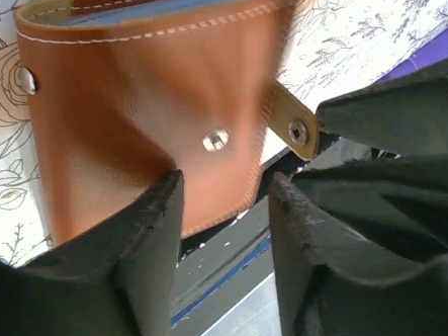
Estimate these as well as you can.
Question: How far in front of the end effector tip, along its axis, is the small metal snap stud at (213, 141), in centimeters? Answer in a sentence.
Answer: Moving straight along its axis, the tool tip reaches the level of the small metal snap stud at (213, 141) after 1.0 centimeters.

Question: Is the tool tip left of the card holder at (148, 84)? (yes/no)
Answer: No.

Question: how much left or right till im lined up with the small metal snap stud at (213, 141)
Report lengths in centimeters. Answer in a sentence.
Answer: In the left-right direction, the small metal snap stud at (213, 141) is displaced from the claw by 0.3 centimeters to the left.

